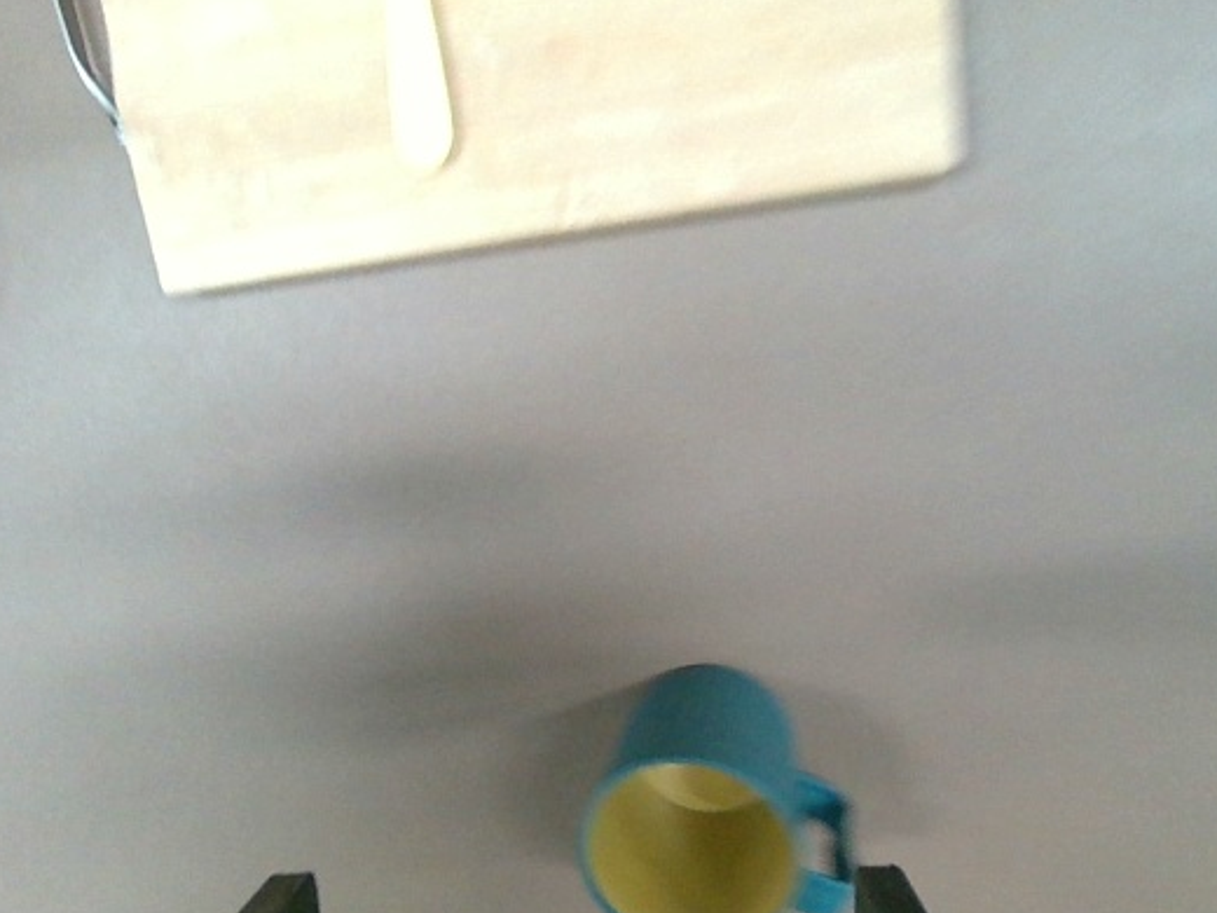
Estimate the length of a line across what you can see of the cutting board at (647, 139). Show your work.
Actual span ≈ 33.1 cm
Endpoints: (125, 139), (960, 139)
Span in pixels = 960 − 125 = 835 px
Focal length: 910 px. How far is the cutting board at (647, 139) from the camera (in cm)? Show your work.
Distance from the camera = focal length × actual span ÷ span in pixels = 910 × 33.1 ÷ 835 = 36.1 cm
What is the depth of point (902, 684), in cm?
39.8
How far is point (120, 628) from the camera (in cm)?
43.7
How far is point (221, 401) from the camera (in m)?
0.40
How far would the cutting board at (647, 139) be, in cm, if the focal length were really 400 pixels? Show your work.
Distance from the camera = focal length × actual span ÷ span in pixels = 400 × 33.1 ÷ 835 = 15.9 cm
